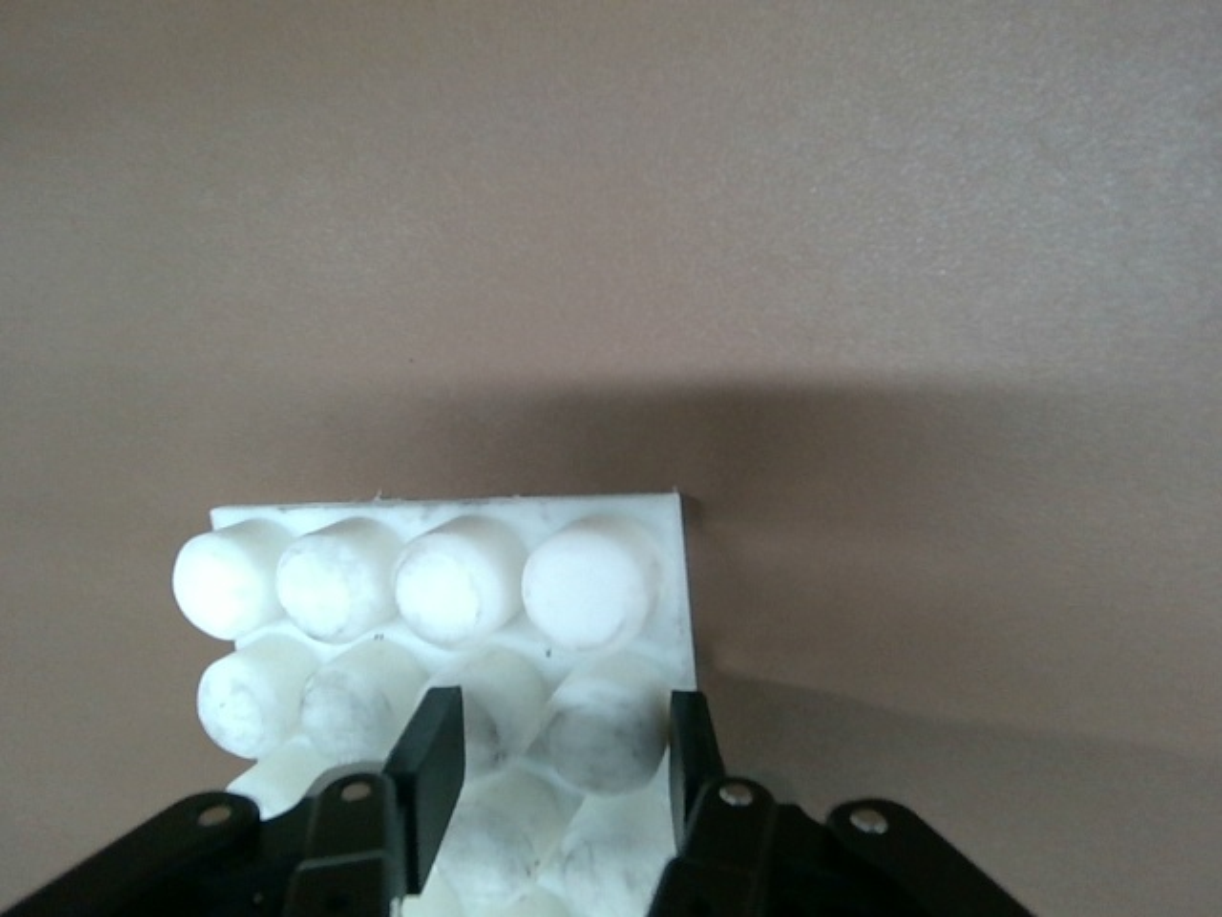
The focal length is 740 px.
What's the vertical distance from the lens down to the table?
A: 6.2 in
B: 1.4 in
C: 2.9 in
A
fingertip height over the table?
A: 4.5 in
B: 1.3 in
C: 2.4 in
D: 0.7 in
D
